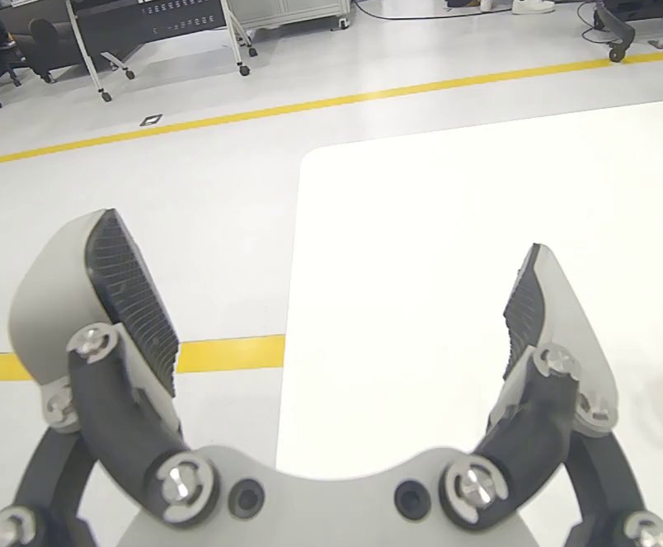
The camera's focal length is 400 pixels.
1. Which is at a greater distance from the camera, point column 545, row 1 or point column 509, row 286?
point column 545, row 1
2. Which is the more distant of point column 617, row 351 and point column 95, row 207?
point column 95, row 207
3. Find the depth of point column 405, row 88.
2.05 meters
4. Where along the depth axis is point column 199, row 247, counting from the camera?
1.53 meters
